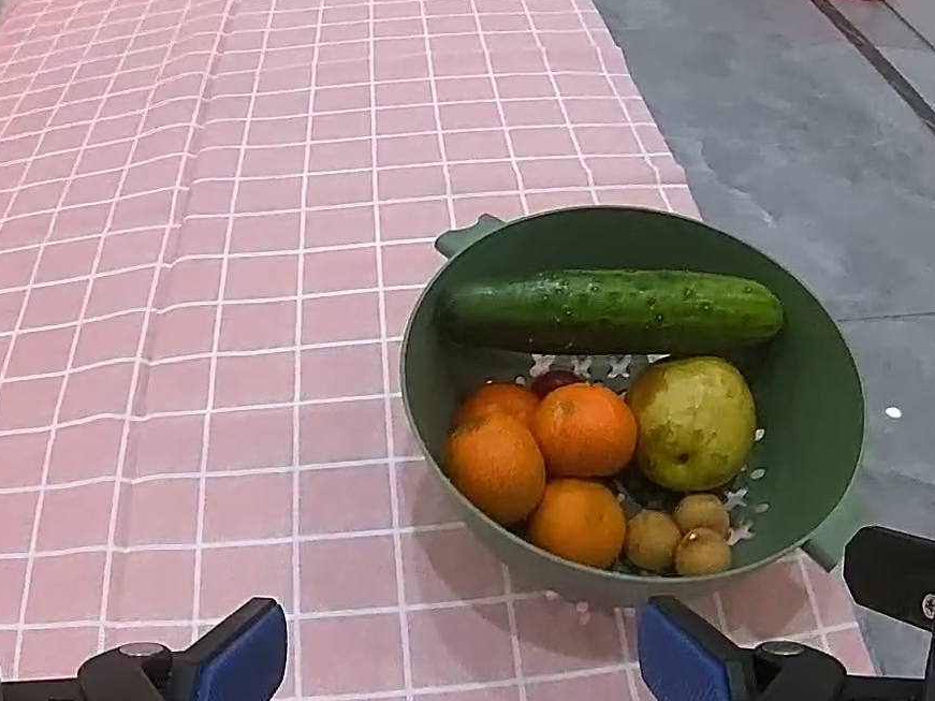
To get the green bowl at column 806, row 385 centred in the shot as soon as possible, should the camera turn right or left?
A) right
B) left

A

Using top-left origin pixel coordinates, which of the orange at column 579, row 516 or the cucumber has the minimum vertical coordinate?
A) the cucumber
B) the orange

A

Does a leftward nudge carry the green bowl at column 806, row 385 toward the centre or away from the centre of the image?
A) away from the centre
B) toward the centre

B

